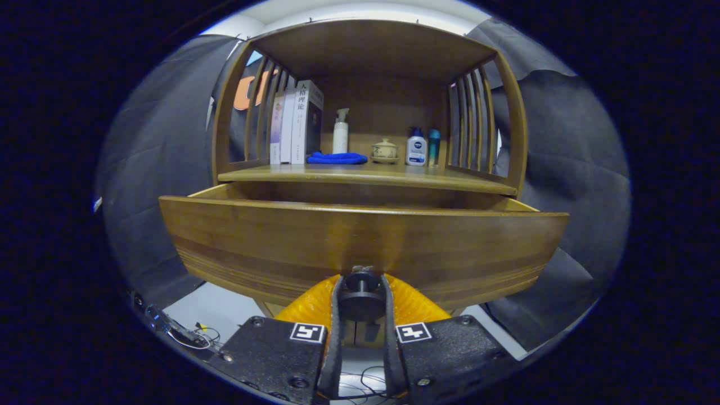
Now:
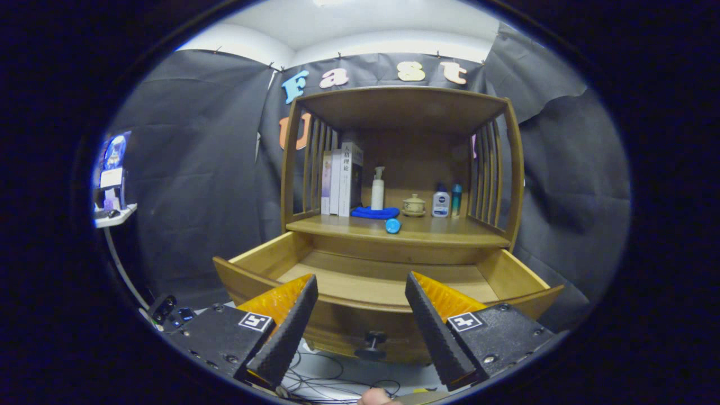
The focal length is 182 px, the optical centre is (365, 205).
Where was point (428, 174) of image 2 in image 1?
[401, 123]
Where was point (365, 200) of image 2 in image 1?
[326, 147]
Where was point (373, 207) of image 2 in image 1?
[335, 151]
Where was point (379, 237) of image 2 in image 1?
[344, 175]
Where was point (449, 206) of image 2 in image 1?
[426, 153]
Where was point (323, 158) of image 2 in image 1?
[274, 100]
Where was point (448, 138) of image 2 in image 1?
[422, 84]
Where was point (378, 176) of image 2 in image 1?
[341, 119]
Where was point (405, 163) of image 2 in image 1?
[372, 108]
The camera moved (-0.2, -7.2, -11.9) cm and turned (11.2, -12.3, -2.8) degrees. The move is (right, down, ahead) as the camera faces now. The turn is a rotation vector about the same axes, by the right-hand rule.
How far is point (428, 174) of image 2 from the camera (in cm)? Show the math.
In image 1: (401, 123)
Lens distortion: too large to triangulate
Depth by eye ≈ 65.4 cm
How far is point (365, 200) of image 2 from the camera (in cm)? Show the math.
In image 1: (326, 147)
Lens distortion: too large to triangulate
Depth by eye ≈ 71.6 cm
